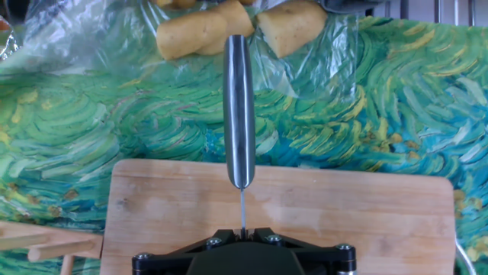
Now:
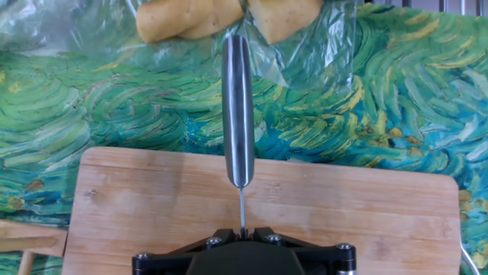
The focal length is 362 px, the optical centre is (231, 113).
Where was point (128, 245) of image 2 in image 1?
[159, 248]
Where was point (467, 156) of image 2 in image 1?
[461, 158]
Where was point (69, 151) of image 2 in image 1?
[100, 163]
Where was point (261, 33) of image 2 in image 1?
[271, 48]
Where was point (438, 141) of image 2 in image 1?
[435, 145]
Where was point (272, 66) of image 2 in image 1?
[282, 78]
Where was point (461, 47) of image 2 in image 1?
[455, 56]
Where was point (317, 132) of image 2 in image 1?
[324, 140]
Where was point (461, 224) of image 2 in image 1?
[456, 222]
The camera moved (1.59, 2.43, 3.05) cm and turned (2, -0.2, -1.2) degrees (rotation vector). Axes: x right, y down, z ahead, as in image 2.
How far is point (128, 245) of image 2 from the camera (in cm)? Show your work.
Match in image 1: (159, 248)
Lens distortion: small
Corrected for the turn = (159, 248) rotated by (-2, 0.2, 1.2) degrees = (156, 261)
Disparity in x = 156 - 128 = 28 px
Pixels from centre = 156 - 231 = -75 px
Depth = (focal length · move right - pixels from centre · move ahead) / disparity = (362 · 1.59 - (-75) · 3.05) / 28 = (575.58 - (-228.75)) / 28 = 804.33 / 28 = 28.7 cm
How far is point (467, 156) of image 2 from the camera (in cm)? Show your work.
Match in image 1: (461, 158)
Lens distortion: too large to triangulate
Depth by eye ≈ 33.5 cm
